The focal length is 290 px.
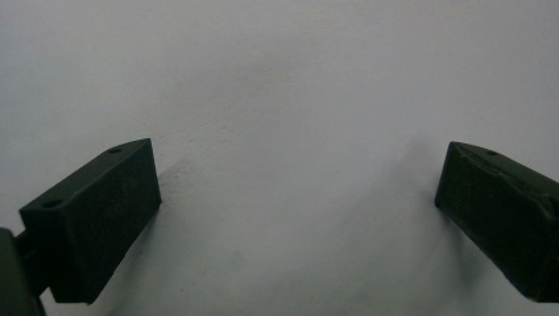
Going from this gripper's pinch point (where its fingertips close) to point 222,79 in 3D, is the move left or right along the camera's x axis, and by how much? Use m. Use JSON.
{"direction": "left", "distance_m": 0.028}

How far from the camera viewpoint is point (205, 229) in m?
0.094

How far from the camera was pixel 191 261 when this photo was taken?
0.090 m

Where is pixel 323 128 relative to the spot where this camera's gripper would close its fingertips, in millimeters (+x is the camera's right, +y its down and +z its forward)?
(12, -7, 3)

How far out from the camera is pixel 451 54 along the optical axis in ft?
0.423

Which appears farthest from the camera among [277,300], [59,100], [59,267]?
[59,100]

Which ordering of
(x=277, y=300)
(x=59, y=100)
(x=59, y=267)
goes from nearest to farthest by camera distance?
(x=59, y=267)
(x=277, y=300)
(x=59, y=100)

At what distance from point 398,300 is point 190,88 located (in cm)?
10.6

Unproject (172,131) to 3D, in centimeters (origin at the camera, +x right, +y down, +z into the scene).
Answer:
(-4.1, -1.0, 10.8)

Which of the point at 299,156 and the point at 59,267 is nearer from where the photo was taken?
the point at 59,267

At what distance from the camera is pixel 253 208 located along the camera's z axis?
97 mm

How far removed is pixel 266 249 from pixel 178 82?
0.248 ft

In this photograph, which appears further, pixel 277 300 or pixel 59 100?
pixel 59 100

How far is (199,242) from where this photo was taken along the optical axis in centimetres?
9.2

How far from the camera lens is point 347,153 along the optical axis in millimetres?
107

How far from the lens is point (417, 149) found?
10.8 cm

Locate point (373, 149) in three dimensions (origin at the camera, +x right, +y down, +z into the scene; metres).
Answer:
(0.035, -0.003, 0.108)

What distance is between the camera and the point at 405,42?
130 mm

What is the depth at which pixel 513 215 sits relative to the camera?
6.2 centimetres

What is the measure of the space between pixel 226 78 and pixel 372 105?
61 mm

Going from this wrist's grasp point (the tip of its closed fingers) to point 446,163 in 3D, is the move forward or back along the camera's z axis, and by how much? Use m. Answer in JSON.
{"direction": "back", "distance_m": 0.024}

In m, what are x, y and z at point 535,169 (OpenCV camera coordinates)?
(0.096, 0.004, 0.107)

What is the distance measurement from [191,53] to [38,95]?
62mm

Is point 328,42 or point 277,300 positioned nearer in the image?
point 277,300

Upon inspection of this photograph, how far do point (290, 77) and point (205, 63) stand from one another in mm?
37

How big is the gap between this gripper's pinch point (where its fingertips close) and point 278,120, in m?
0.012

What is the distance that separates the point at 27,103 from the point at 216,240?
0.094m
